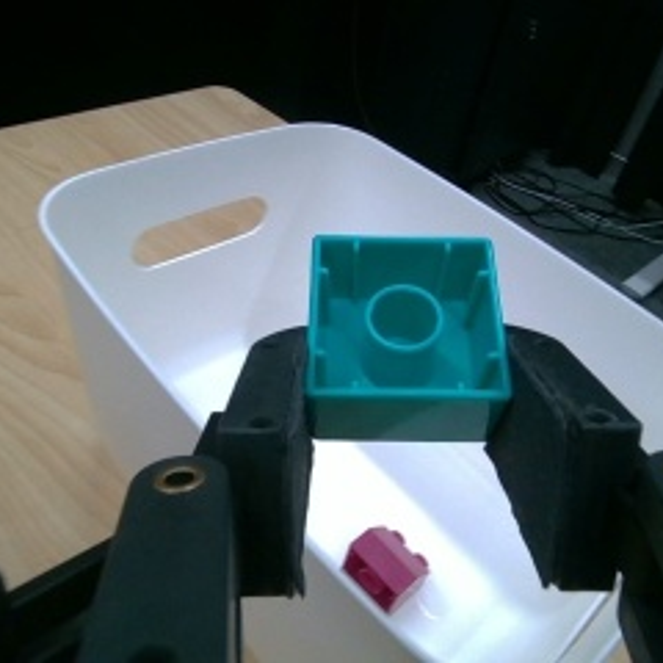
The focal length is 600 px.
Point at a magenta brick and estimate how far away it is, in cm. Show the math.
Position in the image: (388, 564)
Endpoints: (357, 537), (412, 592)
Apparent size = sqrt((412 - 357)**2 + (592 - 537)**2) = 78 px
Physical size ~ 3.4 cm
Depth = focal length * physical size / apparent size = 600 * 3.4 / 78 = 26.2 cm
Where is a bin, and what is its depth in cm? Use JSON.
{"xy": [114, 222], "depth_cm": 27.5}
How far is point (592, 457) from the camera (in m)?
0.071
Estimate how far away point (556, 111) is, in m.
2.053
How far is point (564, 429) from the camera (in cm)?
7.2
